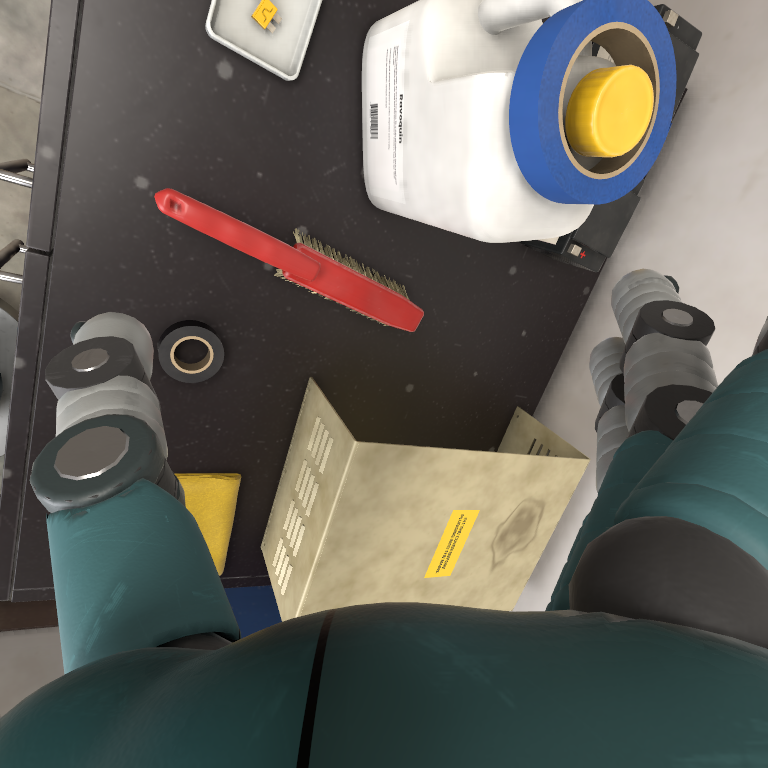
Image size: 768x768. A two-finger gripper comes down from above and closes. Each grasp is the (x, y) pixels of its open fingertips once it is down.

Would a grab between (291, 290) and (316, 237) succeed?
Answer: Yes

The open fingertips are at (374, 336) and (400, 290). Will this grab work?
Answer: No

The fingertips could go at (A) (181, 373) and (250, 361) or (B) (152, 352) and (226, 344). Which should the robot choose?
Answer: B

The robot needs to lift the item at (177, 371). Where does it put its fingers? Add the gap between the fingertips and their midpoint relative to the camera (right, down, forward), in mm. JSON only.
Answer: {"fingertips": [[148, 356], [231, 343]], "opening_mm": 81, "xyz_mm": [-200, -36, 503]}

